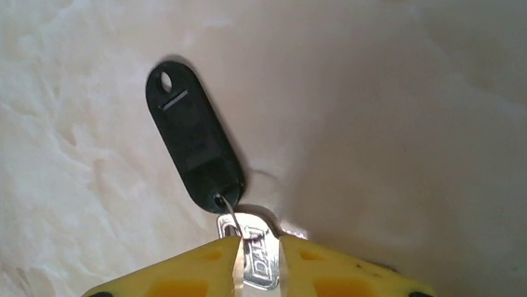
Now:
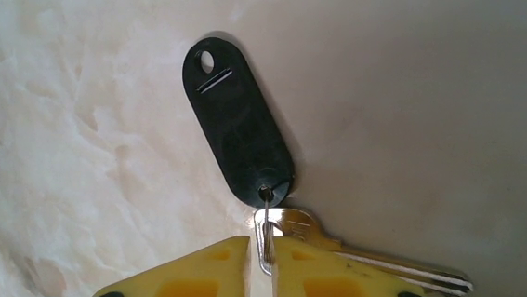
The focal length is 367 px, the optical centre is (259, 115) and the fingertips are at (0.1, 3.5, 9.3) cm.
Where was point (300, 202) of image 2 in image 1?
[252, 207]
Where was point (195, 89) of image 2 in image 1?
[157, 107]
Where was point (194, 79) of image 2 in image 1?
[156, 98]
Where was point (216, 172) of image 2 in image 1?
[179, 182]
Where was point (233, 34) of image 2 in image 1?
[187, 57]
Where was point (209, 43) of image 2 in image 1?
[167, 66]
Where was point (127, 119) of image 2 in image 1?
[102, 135]
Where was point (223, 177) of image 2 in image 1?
[184, 187]
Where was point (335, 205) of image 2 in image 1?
[280, 209]
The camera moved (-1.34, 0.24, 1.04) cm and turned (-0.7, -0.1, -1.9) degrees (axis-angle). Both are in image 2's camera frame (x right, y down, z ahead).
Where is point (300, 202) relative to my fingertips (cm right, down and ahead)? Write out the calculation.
Same point in image 1: (252, 207)
Lens distortion: small
Without the rotation = (252, 207) rotated by (0.7, 0.1, 1.9) degrees = (250, 202)
Parallax in x = 250 - 300 = -50 px
Pixels from centre = 250 - 259 = -9 px
Depth = (focal length * move right - pixels from centre * move ahead) / parallax = (367 * (-1.34) - (-9) * 1.04) / (-50) = (-491.78 - (-9.36)) / (-50) = -482.42 / (-50) = 9.6 cm
Right of the camera = (x - centre x) * depth / focal length = (300 - 259) * 9.6 / 367 = 1.1 cm
Down from the camera = (y - centre y) * depth / focal length = (202 - 115) * 9.6 / 367 = 2.3 cm
Offset = (right, down, depth) - fingertips = (1.1, 2.3, 9.6) - (0.1, 3.5, 9.3) = (1.0, -1.2, 0.3) cm
Between the fingers? maybe
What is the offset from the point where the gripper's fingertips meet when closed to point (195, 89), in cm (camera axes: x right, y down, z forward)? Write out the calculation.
Same point in image 1: (157, 107)
Lens distortion: small
Without the rotation = (157, 107) rotated by (0.7, 0.1, 1.9) degrees = (158, 99)
Parallax in x = 158 - 195 = -37 px
Pixels from centre = 158 - 259 = -101 px
Depth = (focal length * move right - pixels from centre * move ahead) / parallax = (367 * (-1.34) - (-101) * 1.04) / (-37) = (-491.78 - (-105.04)) / (-37) = -386.74 / (-37) = 10.5 cm
Right of the camera = (x - centre x) * depth / focal length = (195 - 259) * 10.5 / 367 = -1.8 cm
Down from the camera = (y - centre y) * depth / focal length = (89 - 115) * 10.5 / 367 = -0.7 cm
Offset = (right, down, depth) - fingertips = (-1.8, -0.7, 10.5) - (0.1, 3.5, 9.3) = (-1.9, -4.2, 1.2) cm
Between the fingers? no
